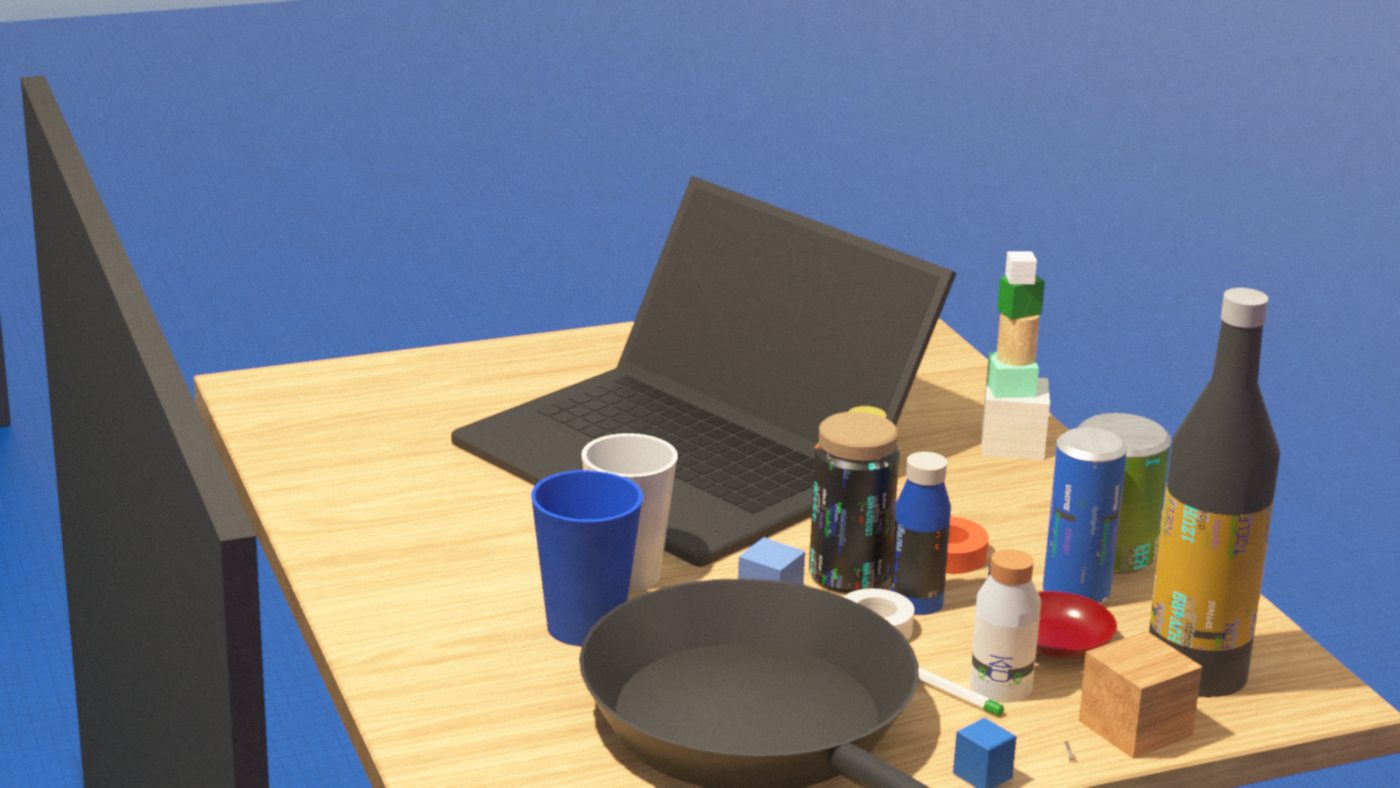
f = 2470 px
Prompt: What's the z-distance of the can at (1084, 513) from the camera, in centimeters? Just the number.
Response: 188

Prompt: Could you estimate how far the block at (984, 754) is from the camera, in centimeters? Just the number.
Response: 167

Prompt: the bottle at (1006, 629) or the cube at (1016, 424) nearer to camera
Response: bottle

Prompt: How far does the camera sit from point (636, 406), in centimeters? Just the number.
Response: 219

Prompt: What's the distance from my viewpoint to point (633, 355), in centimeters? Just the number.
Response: 226

